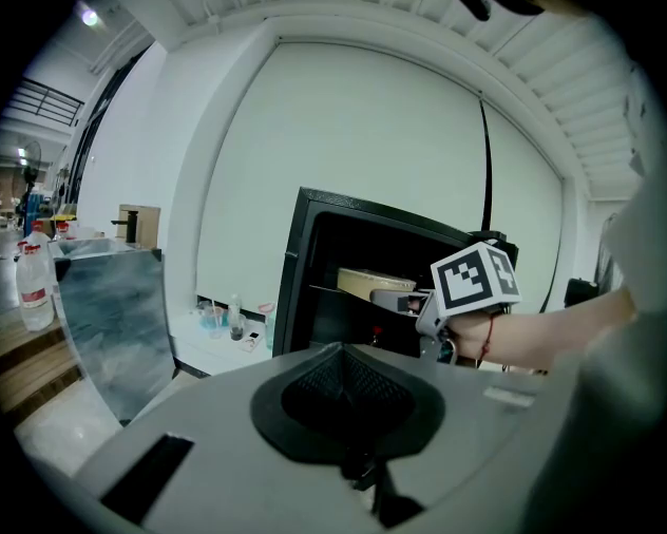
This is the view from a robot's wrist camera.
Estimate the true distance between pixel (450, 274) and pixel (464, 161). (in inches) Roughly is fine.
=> Around 44 in
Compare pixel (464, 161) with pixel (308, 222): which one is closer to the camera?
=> Pixel (308, 222)
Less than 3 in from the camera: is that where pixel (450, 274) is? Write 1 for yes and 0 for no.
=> 0
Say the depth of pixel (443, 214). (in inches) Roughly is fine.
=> Around 30 in
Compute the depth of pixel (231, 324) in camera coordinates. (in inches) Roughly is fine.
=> Around 30 in
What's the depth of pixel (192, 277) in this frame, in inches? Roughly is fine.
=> Around 31 in
